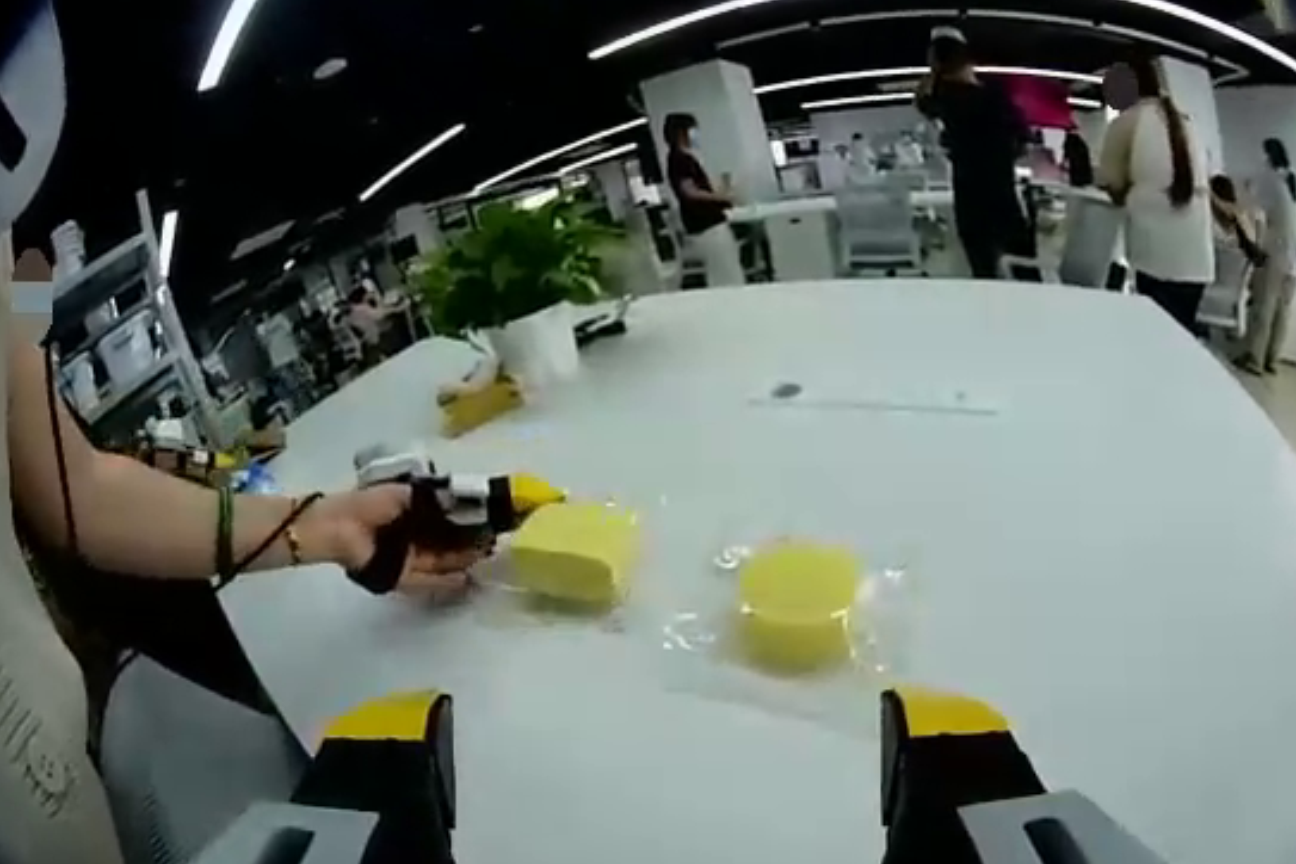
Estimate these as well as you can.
To drag a cursor across this photo from the square yellow block at column 576, row 547 to the round yellow block at column 798, row 588, which way would you move the mouse, left or right?
[A] right
[B] left
[A]
If I exchange the positions of the square yellow block at column 576, row 547 and the round yellow block at column 798, row 588, which way does the round yellow block at column 798, row 588 travel in this photo, right or left?
[A] right
[B] left
[B]
In a Cartesian frame with y pointing up over the image, would subtracting the y of the potted plant at column 507, row 261 from the y of the round yellow block at column 798, row 588 give a negative or positive number?
[A] negative
[B] positive
[A]
Using top-left origin pixel coordinates, which of the potted plant at column 507, row 261 or the round yellow block at column 798, row 588 has the minimum vertical coordinate?
[A] the potted plant
[B] the round yellow block
[A]
